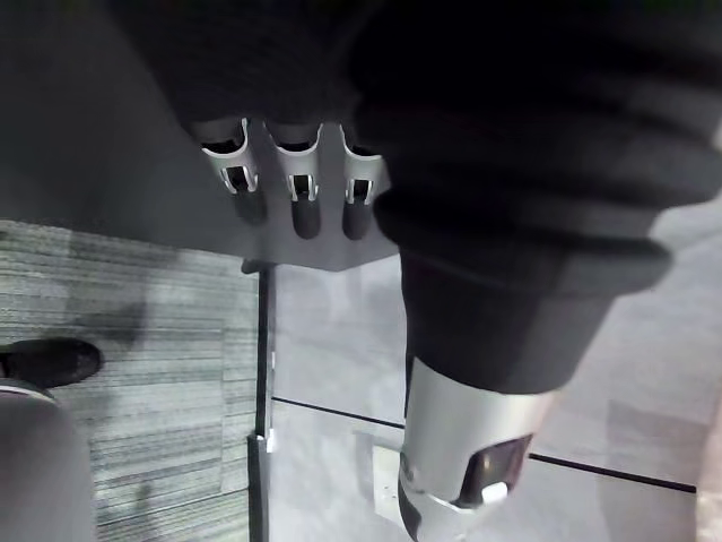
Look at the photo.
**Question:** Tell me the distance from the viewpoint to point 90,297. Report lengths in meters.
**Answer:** About 0.588 m.

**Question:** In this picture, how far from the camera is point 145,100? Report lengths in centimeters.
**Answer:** About 17.7 cm.

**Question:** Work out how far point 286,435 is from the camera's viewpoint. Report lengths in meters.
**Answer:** About 0.749 m.

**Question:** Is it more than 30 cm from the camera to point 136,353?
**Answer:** Yes.

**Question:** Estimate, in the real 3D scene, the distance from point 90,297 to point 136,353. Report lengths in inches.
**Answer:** About 4.9 in.

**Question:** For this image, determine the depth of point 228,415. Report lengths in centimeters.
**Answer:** About 74.8 cm.

